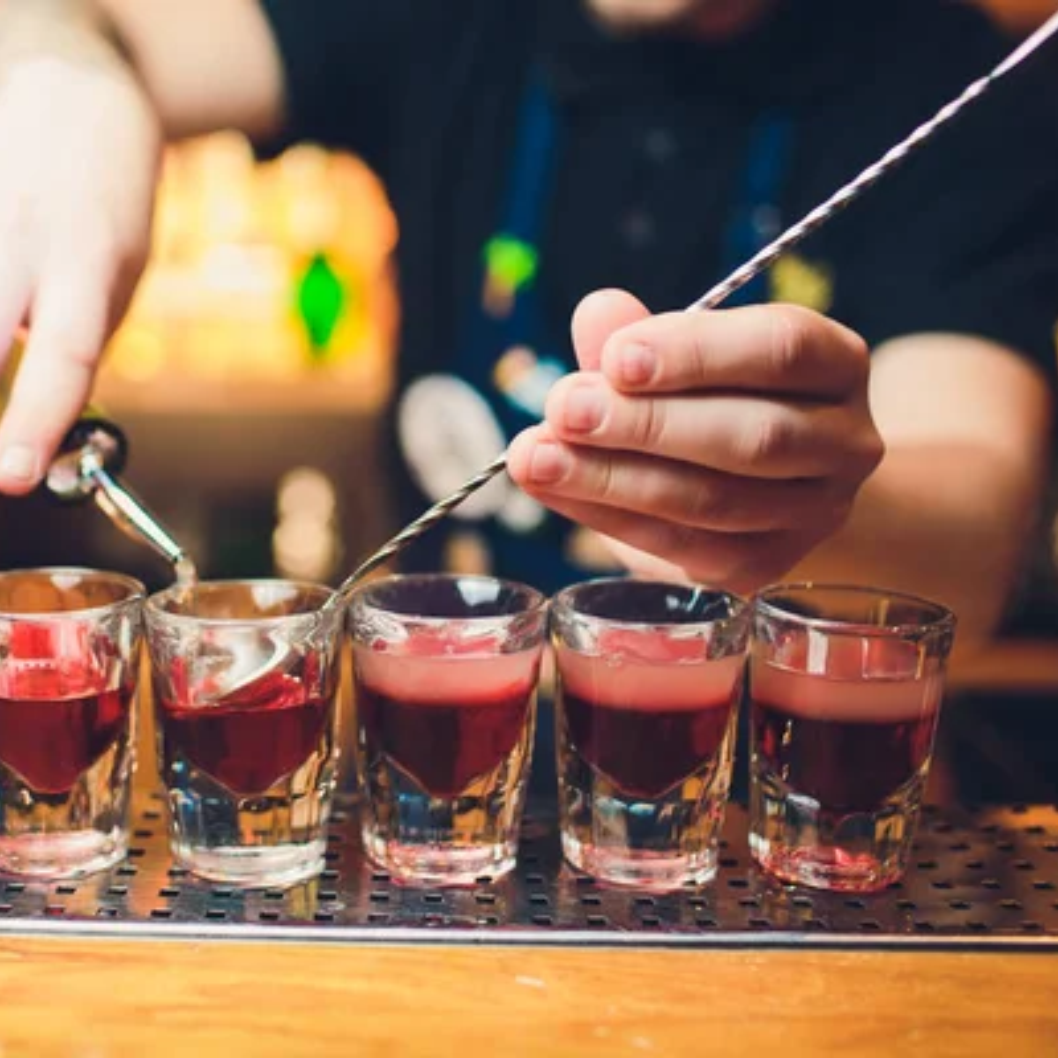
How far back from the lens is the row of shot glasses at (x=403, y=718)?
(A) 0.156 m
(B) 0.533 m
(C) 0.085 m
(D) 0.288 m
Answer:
(B)
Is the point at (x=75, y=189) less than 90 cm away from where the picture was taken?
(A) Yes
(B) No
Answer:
(A)
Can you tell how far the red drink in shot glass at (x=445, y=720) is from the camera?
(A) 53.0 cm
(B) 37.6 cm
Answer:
(A)
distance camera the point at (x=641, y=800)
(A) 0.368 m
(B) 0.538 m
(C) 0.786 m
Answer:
(B)
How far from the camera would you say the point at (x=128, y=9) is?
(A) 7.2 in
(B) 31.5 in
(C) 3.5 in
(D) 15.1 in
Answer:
(B)
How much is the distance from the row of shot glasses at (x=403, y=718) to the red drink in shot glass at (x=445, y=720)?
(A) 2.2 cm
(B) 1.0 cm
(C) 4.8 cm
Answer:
(B)
